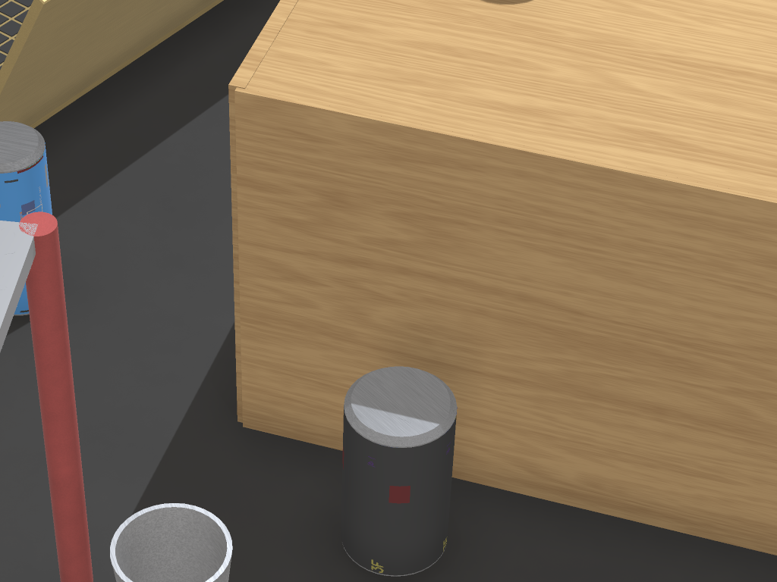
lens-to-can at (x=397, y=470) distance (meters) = 1.20
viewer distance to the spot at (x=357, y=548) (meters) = 1.26
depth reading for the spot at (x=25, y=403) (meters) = 1.37
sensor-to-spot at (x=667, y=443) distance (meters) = 1.26
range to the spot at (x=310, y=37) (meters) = 1.22
